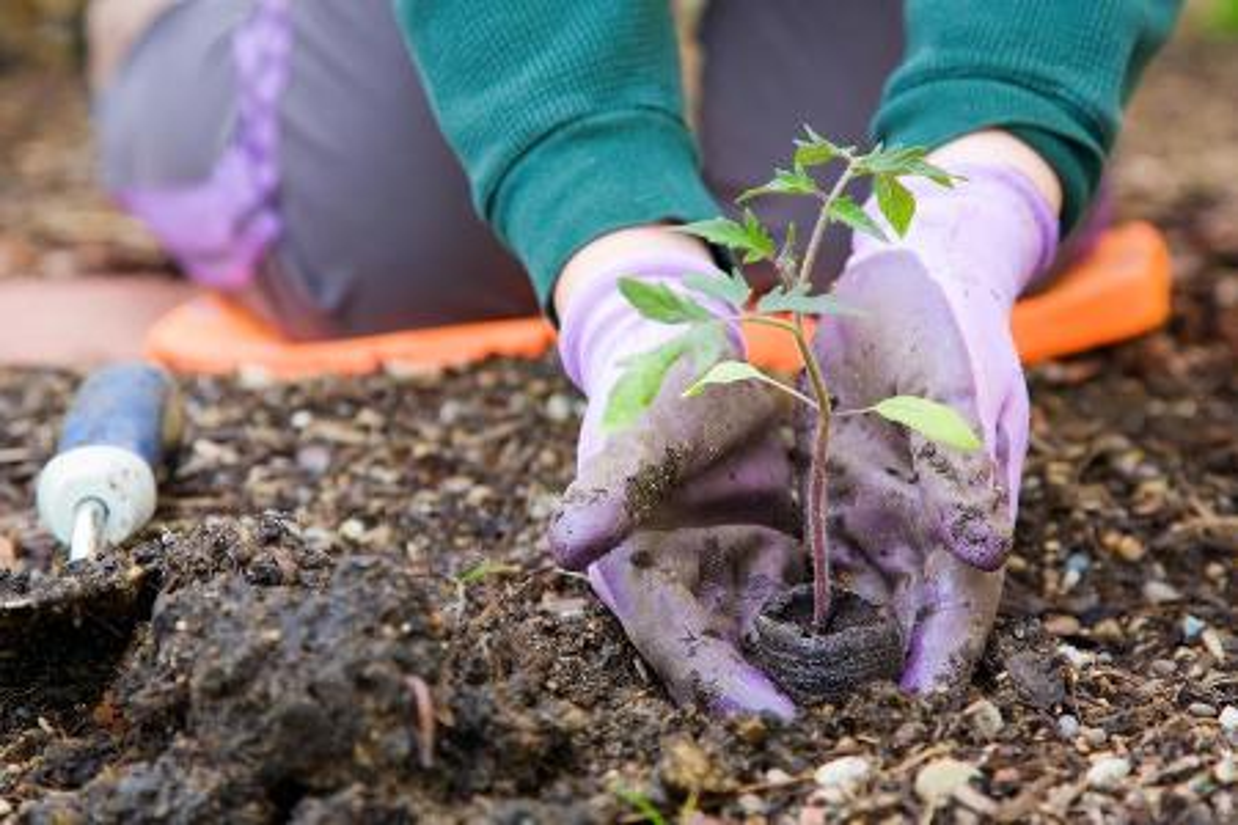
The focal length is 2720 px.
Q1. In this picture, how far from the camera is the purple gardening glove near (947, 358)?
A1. Around 939 millimeters

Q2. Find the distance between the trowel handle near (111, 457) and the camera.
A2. Around 1064 millimeters

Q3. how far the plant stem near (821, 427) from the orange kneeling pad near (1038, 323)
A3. Around 481 millimeters

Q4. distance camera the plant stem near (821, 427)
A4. Around 868 millimeters

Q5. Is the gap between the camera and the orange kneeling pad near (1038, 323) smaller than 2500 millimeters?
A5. Yes

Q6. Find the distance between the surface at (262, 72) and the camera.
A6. Around 1402 millimeters

